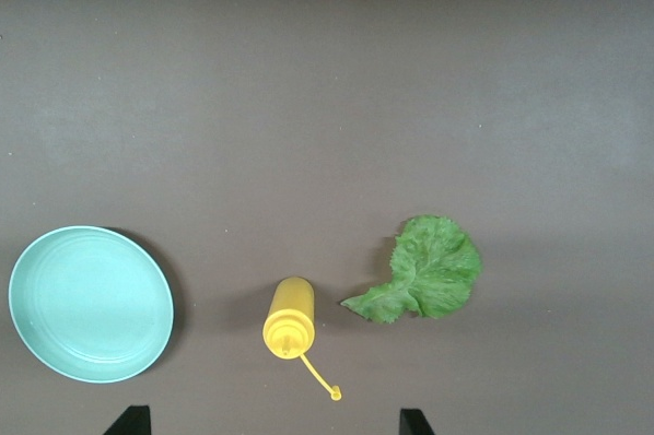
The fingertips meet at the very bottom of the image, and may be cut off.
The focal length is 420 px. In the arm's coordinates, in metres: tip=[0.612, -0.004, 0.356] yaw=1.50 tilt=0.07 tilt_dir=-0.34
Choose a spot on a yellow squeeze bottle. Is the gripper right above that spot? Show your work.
Yellow squeeze bottle: pixel (288, 330)
Going straight down, the gripper lands at: (300, 258)
Gap right in the picture ≈ -0.008 m
Gap up in the picture ≈ -0.038 m
Picture right, in the arm's axes = (cos(yaw), sin(yaw)) = (cos(1.50), sin(1.50)) = (0.071, 0.997)
Picture up, in the arm's axes = (-sin(yaw), cos(yaw)) = (-0.997, 0.071)
Move = gap right × picture right + gap up × picture up = -0.008 × (0.071, 0.997) + (-0.038) × (-0.997, 0.071) = (0.037, -0.011) m
Goal = tip + move = (0.612, -0.004) + (0.037, -0.011) = (0.649, -0.015) m
Distance to move = √(0.037² + (-0.011)²) = 0.039 m
Lined up (within 0.02 m)? 0.039 ≥ 0.02, so no
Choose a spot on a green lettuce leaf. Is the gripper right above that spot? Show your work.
Green lettuce leaf: pixel (436, 261)
Going straight down, the gripper lands at: (300, 258)
Gap right in the picture ≈ 0.162 m
Gap up in the picture ≈ -0.004 m
Picture right, in the arm's axes = (cos(yaw), sin(yaw)) = (cos(1.50), sin(1.50)) = (0.071, 0.997)
Picture up, in the arm's axes = (-sin(yaw), cos(yaw)) = (-0.997, 0.071)
Move = gap right × picture right + gap up × picture up = 0.162 × (0.071, 0.997) + (-0.004) × (-0.997, 0.071) = (0.015, 0.161) m
Goal = tip + move = (0.612, -0.004) + (0.015, 0.161) = (0.627, 0.157) m
Distance to move = √(0.015² + 0.161²) = 0.162 m
Lined up (within 0.02 m)? 0.162 ≥ 0.02, so no
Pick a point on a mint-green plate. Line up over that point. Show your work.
Mint-green plate: pixel (91, 301)
Going straight down, the gripper lands at: (300, 258)
Gap right in the picture ≈ -0.261 m
Gap up in the picture ≈ -0.052 m
Picture right, in the arm's axes = (cos(yaw), sin(yaw)) = (cos(1.50), sin(1.50)) = (0.071, 0.997)
Picture up, in the arm's axes = (-sin(yaw), cos(yaw)) = (-0.997, 0.071)
Move = gap right × picture right + gap up × picture up = -0.261 × (0.071, 0.997) + (-0.052) × (-0.997, 0.071) = (0.033, -0.264) m
Goal = tip + move = (0.612, -0.004) + (0.033, -0.264) = (0.645, -0.268) m
Distance to move = √(0.033² + (-0.264)²) = 0.266 m
Lined up before moving (within 0.02 m)? 0.266 ≥ 0.02, so no
